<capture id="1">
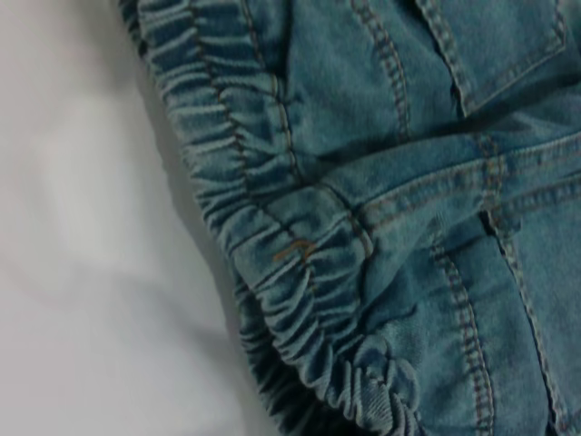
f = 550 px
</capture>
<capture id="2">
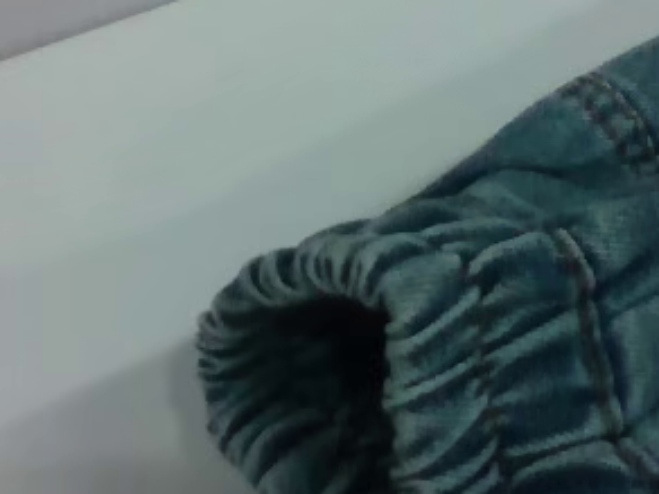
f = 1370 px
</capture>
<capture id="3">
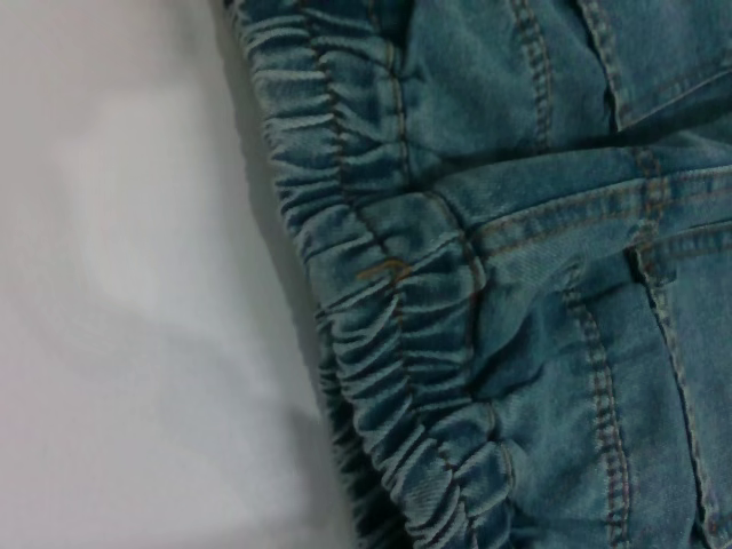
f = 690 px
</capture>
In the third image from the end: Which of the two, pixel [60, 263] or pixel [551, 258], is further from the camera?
pixel [551, 258]
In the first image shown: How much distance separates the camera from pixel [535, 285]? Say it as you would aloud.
twenty-eight centimetres
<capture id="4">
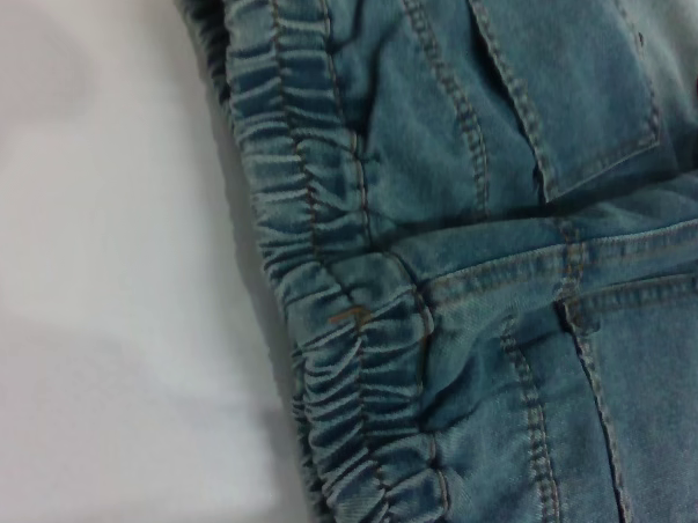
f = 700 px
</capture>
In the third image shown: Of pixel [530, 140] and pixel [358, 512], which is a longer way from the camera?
pixel [530, 140]
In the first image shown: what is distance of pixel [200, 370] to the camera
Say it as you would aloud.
nineteen centimetres
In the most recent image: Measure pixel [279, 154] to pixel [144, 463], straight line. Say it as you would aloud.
eleven centimetres
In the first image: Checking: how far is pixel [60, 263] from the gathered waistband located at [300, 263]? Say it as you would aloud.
eight centimetres
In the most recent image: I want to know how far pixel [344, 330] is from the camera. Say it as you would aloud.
twenty-three centimetres
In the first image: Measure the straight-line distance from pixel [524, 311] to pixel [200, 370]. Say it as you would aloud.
sixteen centimetres
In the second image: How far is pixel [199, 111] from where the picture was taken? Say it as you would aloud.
thirty centimetres
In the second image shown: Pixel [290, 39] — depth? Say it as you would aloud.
thirty-two centimetres
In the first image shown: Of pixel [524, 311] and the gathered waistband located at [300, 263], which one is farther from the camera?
pixel [524, 311]
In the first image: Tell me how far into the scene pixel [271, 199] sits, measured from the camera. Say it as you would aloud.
twenty-one centimetres
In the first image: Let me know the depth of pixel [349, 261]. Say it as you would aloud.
twenty-one centimetres
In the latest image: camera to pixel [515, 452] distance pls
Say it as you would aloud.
twenty-seven centimetres
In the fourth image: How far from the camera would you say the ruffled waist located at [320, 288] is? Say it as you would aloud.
twenty-three centimetres
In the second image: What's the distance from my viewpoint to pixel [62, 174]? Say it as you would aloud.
twenty-nine centimetres
